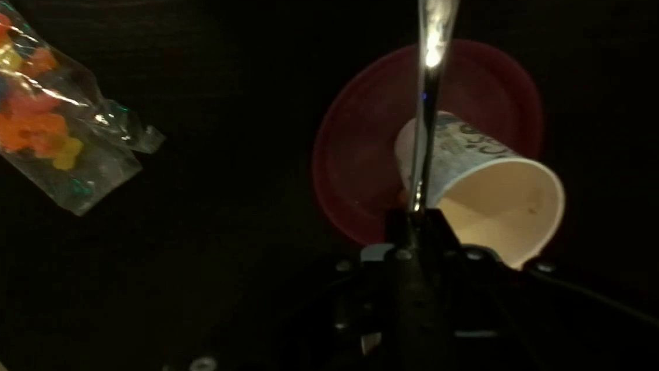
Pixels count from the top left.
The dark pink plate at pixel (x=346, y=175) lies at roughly 34.6 centimetres from the camera.
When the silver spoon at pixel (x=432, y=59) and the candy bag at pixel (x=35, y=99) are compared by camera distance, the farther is the candy bag.
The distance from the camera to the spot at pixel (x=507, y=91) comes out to 32.4 centimetres.
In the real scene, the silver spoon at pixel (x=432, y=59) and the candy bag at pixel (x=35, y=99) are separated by 25.9 centimetres, point to point.
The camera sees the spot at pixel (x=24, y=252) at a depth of 34.6 centimetres.
